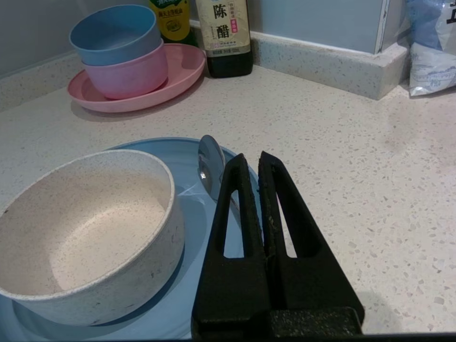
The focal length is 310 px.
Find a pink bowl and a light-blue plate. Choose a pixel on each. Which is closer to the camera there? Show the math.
Pink bowl: pixel (128, 73), depth ≈ 38.3 cm
Light-blue plate: pixel (194, 223), depth ≈ 23.4 cm
Compare the depths: 23.4 < 38.3
Closer to the camera: light-blue plate
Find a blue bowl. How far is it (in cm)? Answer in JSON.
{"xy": [114, 33], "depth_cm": 43.4}
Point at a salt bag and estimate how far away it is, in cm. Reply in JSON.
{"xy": [449, 42], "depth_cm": 30.3}
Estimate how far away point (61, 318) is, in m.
0.158
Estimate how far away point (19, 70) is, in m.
0.470
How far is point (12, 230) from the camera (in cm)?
19.2
